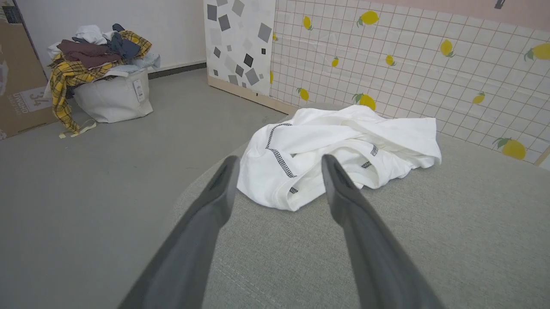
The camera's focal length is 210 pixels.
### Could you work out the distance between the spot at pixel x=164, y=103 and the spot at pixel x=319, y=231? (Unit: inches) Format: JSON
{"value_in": 54}

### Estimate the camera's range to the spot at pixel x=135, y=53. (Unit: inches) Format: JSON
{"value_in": 39}

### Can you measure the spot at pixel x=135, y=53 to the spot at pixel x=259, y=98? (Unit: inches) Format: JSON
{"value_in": 27}

